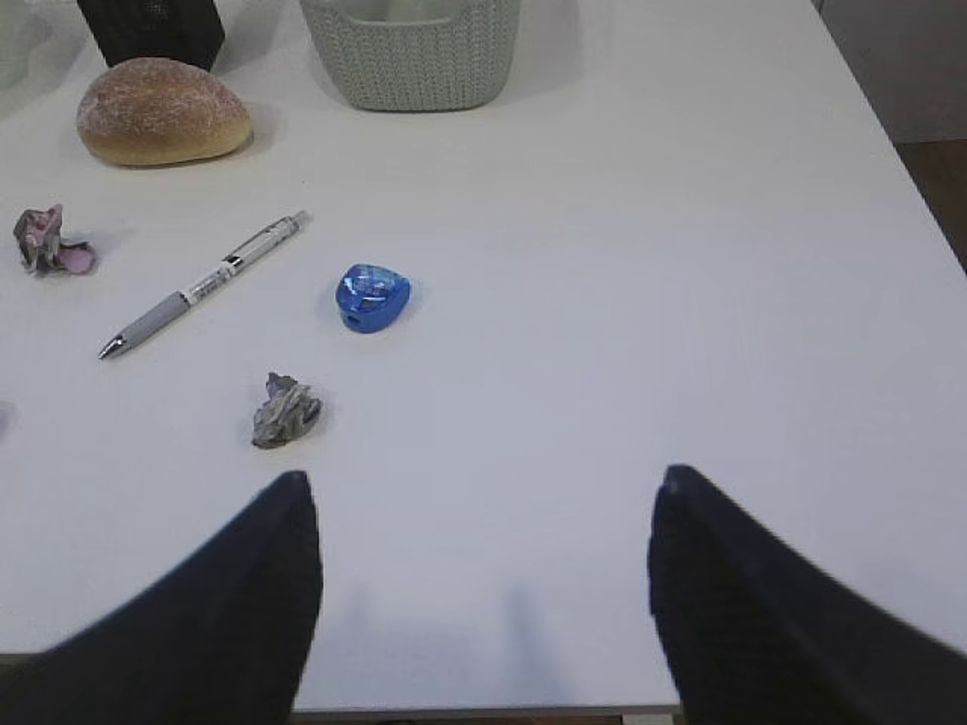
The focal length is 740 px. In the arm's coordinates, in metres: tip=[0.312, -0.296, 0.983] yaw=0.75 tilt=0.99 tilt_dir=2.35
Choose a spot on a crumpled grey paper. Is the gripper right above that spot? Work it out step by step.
Crumpled grey paper: pixel (284, 413)
Spot straight below the gripper: (498, 679)
Gap right in the picture ≈ -0.103 m
Gap up in the picture ≈ 0.124 m
Picture right, in the arm's axes = (cos(yaw), sin(yaw)) = (cos(0.75), sin(0.75)) = (0.732, 0.682)
Picture up, in the arm's axes = (-sin(yaw), cos(yaw)) = (-0.682, 0.732)
Move = gap right × picture right + gap up × picture up = -0.103 × (0.732, 0.682) + 0.124 × (-0.682, 0.732) = (-0.160, 0.021) m
Target = tip + move = (0.312, -0.296) + (-0.160, 0.021) = (0.152, -0.275) m
Distance to move = √((-0.160)² + 0.021²) = 0.161 m
Lined up (within 0.02 m)? 0.161 ≥ 0.02, so no
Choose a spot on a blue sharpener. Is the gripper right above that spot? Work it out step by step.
Blue sharpener: pixel (373, 295)
Spot straight below the gripper: (498, 679)
Gap right in the picture ≈ -0.064 m
Gap up in the picture ≈ 0.197 m
Picture right, in the arm's axes = (cos(yaw), sin(yaw)) = (cos(0.75), sin(0.75)) = (0.732, 0.682)
Picture up, in the arm's axes = (-sin(yaw), cos(yaw)) = (-0.682, 0.732)
Move = gap right × picture right + gap up × picture up = -0.064 × (0.732, 0.682) + 0.197 × (-0.682, 0.732) = (-0.181, 0.101) m
Target = tip + move = (0.312, -0.296) + (-0.181, 0.101) = (0.131, -0.195) m
Distance to move = √((-0.181)² + 0.101²) = 0.207 m
Lined up (within 0.02 m)? 0.207 ≥ 0.02, so no
